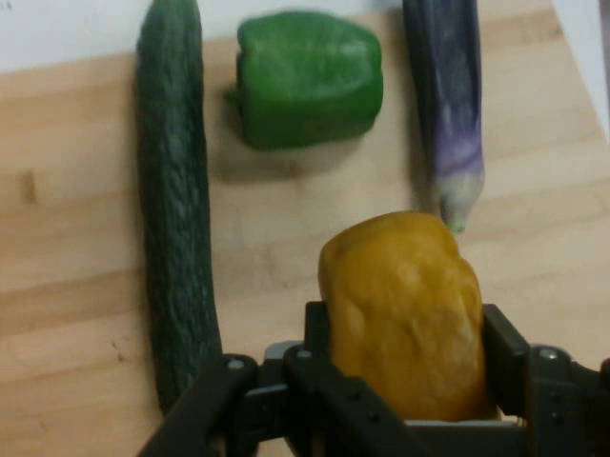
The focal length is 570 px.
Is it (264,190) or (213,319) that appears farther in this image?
(264,190)

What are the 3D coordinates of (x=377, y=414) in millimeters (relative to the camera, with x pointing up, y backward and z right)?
(-34, -105, 13)

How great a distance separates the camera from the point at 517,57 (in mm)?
348

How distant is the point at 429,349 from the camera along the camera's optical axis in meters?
0.150

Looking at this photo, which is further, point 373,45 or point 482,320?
point 373,45

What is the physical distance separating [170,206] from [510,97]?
0.676ft

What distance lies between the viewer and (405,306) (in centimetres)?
15.5

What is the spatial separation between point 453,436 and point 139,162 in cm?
23.9

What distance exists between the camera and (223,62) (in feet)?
1.134

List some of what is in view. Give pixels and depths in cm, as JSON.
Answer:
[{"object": "yellow-orange fruit", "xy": [405, 320], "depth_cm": 15.4}]

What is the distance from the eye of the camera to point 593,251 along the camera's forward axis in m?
0.318

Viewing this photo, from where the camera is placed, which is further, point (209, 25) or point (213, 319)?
point (209, 25)

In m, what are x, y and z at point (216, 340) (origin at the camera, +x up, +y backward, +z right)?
(-0.056, -0.288, -0.044)

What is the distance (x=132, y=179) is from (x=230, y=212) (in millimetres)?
60

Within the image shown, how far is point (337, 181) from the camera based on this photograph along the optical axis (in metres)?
0.327

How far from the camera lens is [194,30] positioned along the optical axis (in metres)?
0.323

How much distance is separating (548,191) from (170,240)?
0.209 m

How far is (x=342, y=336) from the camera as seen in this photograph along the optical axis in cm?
15.6
